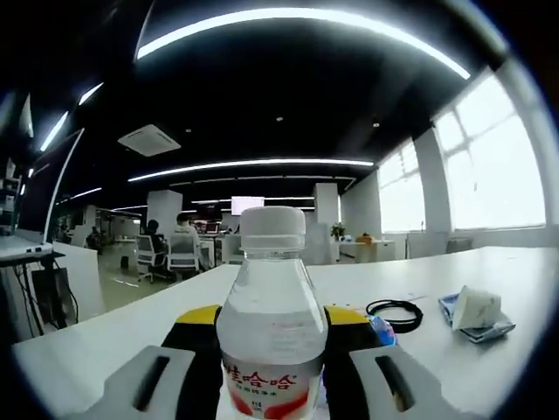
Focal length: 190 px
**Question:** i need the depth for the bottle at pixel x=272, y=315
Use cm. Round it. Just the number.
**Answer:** 7

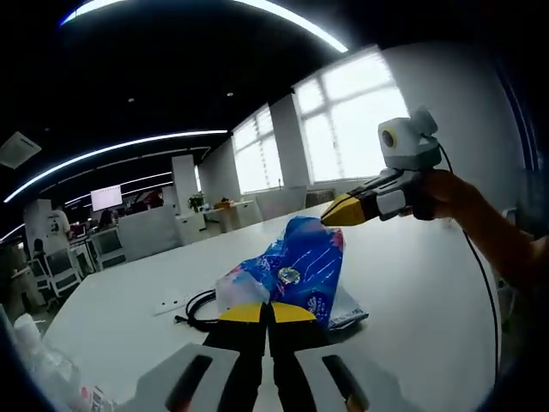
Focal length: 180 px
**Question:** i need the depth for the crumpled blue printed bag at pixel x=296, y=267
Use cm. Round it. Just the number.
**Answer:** 15

